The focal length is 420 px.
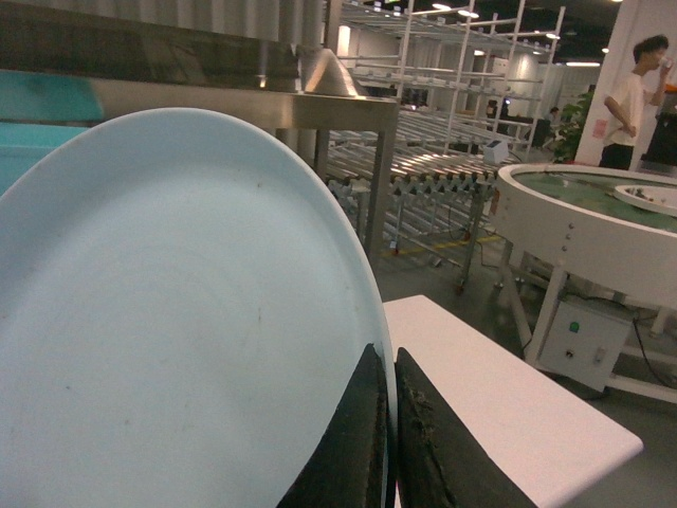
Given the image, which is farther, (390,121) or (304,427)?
(390,121)

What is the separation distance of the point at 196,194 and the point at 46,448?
0.094 meters

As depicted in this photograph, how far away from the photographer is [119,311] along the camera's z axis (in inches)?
5.61

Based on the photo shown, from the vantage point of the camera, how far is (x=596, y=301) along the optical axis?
166.9 cm

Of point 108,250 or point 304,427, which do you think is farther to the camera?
point 108,250

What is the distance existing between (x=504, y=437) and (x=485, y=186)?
2130 millimetres

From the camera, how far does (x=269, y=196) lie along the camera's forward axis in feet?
0.420

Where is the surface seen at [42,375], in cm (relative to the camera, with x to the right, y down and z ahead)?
(-10.3, 3.8, 14.4)

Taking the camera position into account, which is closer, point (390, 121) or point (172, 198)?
point (172, 198)

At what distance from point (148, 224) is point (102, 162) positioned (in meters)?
0.027

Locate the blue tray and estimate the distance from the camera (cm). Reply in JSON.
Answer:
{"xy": [181, 329], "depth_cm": 13.3}

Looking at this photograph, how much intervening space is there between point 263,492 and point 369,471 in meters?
0.055

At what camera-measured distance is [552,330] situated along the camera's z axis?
170.2cm

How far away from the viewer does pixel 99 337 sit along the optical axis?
14.3cm

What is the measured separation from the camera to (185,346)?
0.131m

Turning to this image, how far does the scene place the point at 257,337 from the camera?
12.3 cm

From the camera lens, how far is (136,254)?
0.146 metres

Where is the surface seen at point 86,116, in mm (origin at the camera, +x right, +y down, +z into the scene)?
(-508, -288, 833)
